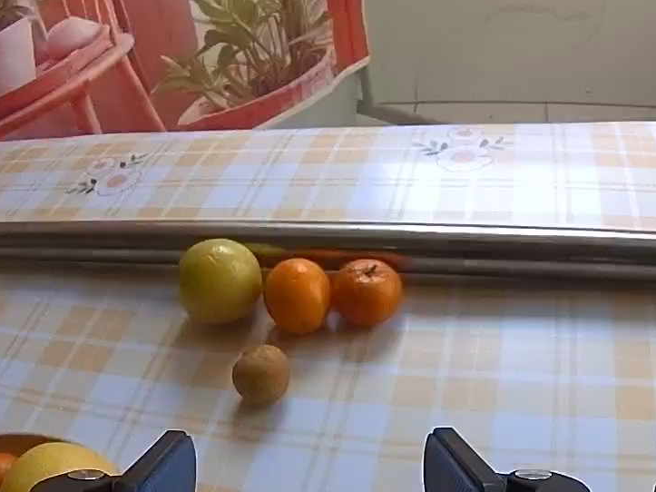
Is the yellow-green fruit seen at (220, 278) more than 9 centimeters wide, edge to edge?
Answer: no
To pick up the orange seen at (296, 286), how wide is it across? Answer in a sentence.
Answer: The width across the orange seen at (296, 286) works out to 3.5 centimeters.
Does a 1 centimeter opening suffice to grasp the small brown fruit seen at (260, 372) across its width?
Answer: no
